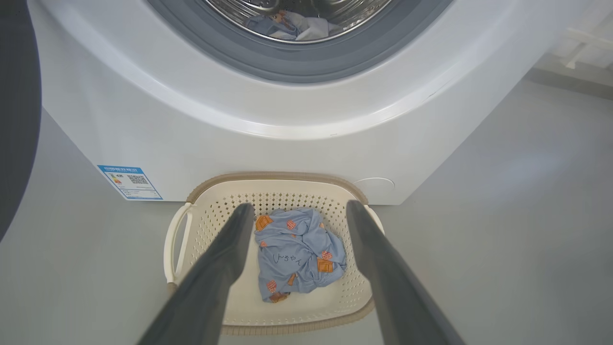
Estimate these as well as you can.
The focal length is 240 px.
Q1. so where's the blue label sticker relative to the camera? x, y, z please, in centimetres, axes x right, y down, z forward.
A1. (-29.3, 2.0, 38.3)

